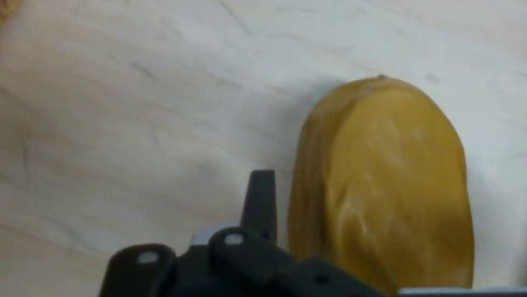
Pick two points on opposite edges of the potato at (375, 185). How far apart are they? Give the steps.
True span ≈ 5.5 cm
Endpoints: (292, 185), (466, 185)
Span in the image = 466 - 292 = 174 px
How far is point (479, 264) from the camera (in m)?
0.235
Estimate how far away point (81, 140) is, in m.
0.225
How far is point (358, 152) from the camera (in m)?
0.186
